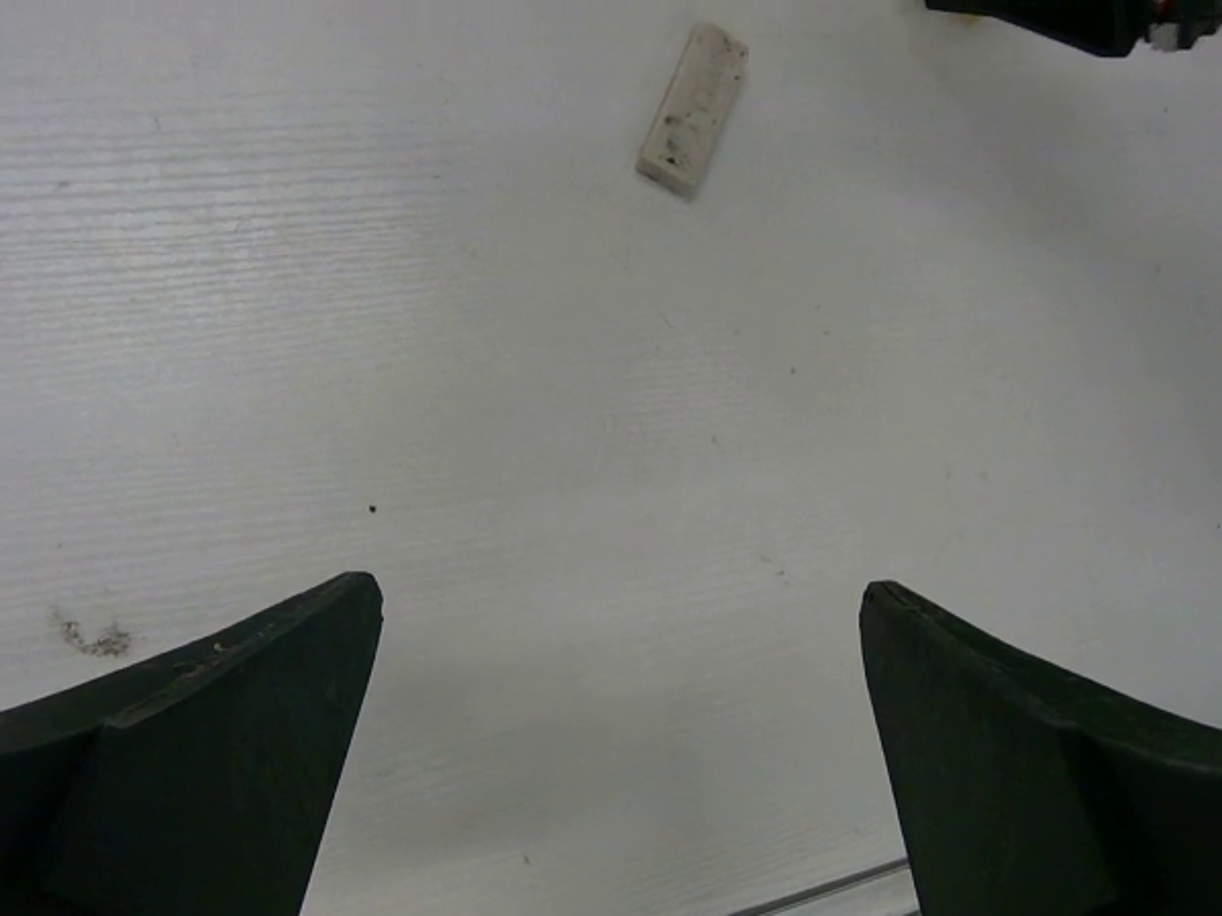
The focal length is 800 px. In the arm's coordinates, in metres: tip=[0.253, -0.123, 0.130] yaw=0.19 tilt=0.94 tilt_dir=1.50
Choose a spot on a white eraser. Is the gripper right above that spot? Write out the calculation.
White eraser: pixel (678, 147)
Spot straight below the gripper: (510, 556)
Error right in the image ≈ 0.051 m
Error up in the image ≈ 0.135 m
Image right, in the arm's axes = (cos(yaw), sin(yaw)) = (cos(0.19), sin(0.19)) = (0.982, 0.189)
Image up, in the arm's axes = (-sin(yaw), cos(yaw)) = (-0.189, 0.982)
Move = error right * image right + error up * image up = 0.051 * (0.982, 0.189) + 0.135 * (-0.189, 0.982) = (0.025, 0.142) m
New position = tip + move = (0.253, -0.123) + (0.025, 0.142) = (0.278, 0.019) m
Distance to move = sqrt(0.025^2 + 0.142^2) = 0.144 m
Lined up (within 0.02 m)? 0.144 >= 0.02, so no
